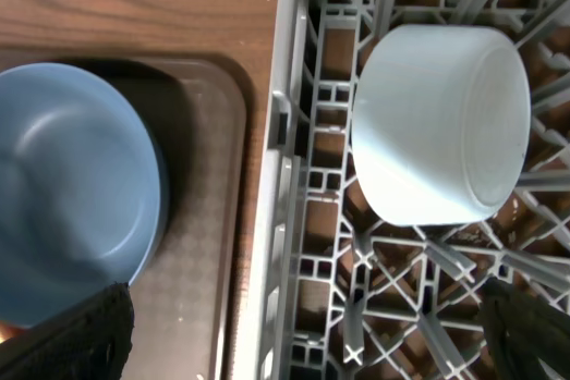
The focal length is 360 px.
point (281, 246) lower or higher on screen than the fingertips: higher
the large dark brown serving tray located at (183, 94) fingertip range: 0.256 meters
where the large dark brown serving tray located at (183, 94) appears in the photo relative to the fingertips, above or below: above
